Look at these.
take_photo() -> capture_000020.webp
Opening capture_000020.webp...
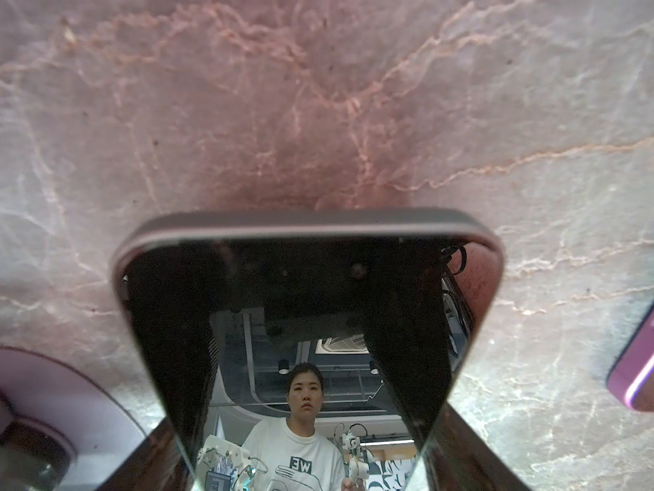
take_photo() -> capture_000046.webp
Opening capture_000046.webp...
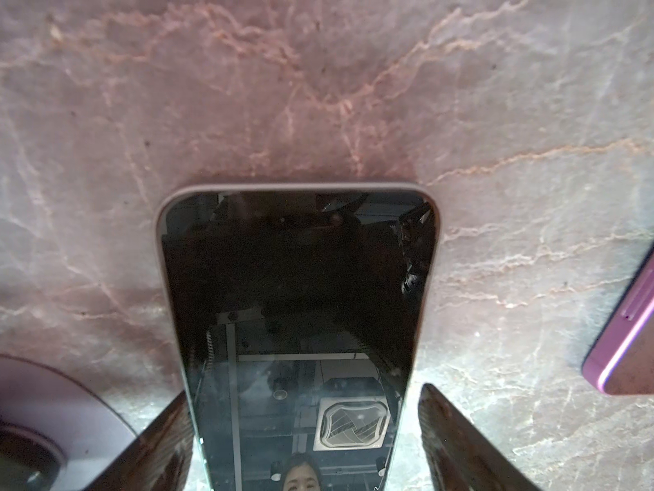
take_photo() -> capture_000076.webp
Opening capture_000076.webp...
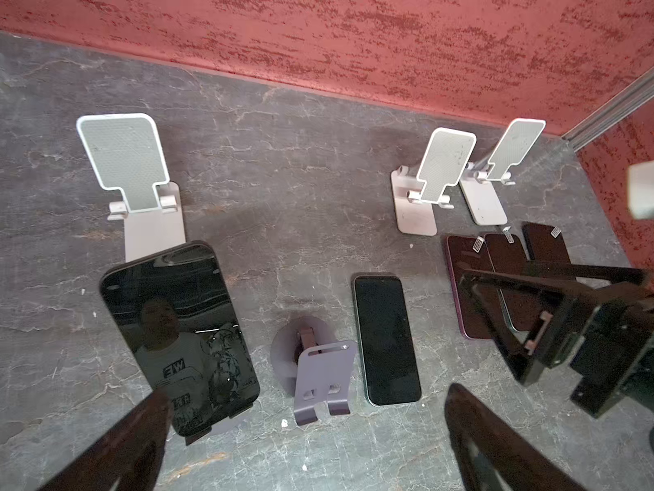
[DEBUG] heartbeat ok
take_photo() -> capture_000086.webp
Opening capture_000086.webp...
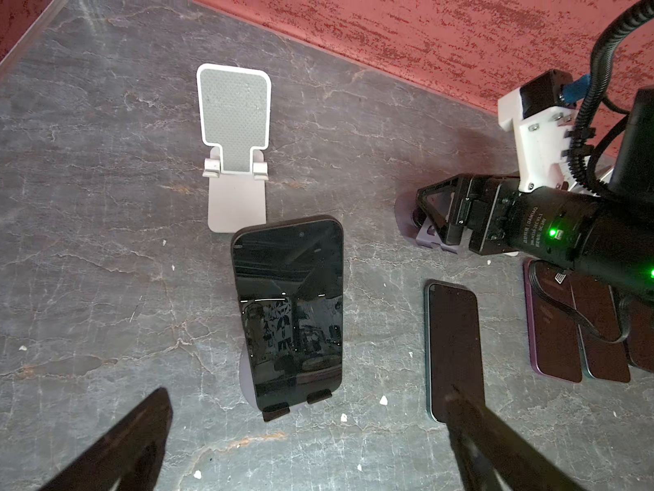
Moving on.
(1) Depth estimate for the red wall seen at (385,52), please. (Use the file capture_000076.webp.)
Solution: 48.7 cm.
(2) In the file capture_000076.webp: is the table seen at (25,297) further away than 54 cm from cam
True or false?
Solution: False.
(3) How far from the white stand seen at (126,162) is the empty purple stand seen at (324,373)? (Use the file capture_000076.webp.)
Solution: 27.9 cm.
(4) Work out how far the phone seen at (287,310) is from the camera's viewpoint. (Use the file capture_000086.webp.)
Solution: 18.5 cm.
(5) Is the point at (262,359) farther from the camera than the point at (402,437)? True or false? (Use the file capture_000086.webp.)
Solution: False.
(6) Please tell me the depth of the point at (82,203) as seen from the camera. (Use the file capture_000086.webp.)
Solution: 28.0 cm.
